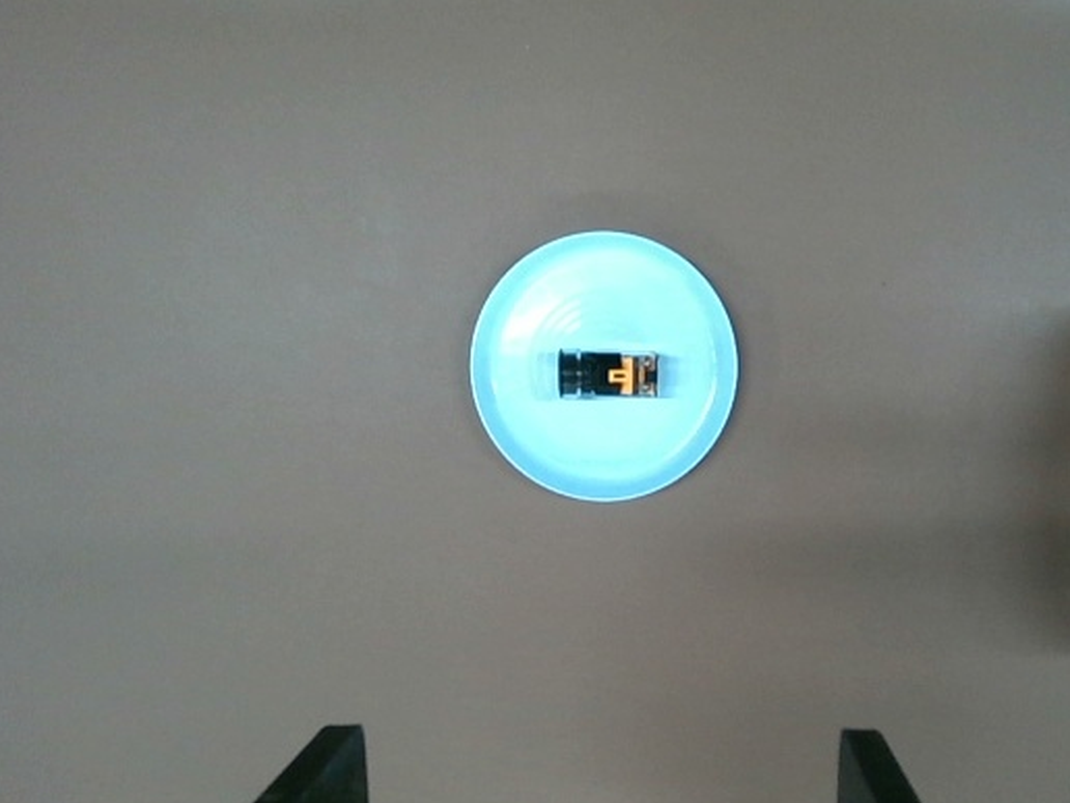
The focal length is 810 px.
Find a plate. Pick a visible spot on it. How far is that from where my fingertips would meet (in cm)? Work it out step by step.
Where the fingertips would meet: at (603, 773), depth ≈ 16.4 cm
Plate: at (538, 420), depth ≈ 57.7 cm
Forward = object depth − fingertip depth = 57.7 − 16.4 = 41.3 cm
Right of the fingertips ≈ -7.2 cm
Down from the fingertips ≈ -9.7 cm
Total distance = √(forward² + right² + down²) = √(41.3² + (-7.2)² + (-9.7)²) = 43.0 cm
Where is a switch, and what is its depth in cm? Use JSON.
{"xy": [612, 376], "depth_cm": 53.9}
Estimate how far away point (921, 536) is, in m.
0.589
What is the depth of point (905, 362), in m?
0.572
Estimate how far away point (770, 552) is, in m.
0.592
